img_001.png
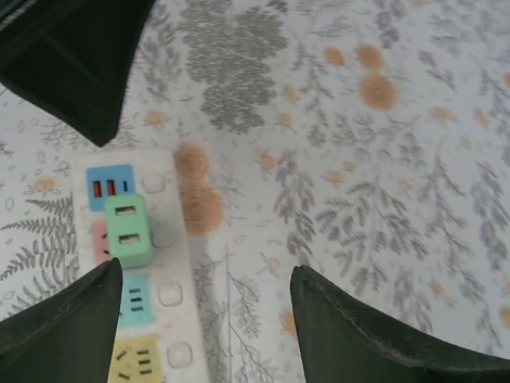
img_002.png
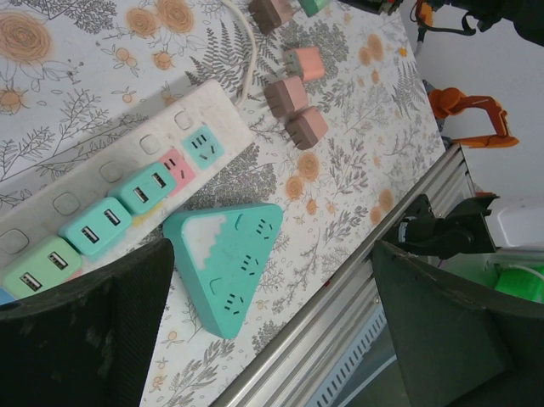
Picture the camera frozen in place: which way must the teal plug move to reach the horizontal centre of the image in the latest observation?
Right
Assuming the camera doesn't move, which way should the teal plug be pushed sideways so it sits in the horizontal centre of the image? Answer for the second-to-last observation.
Right
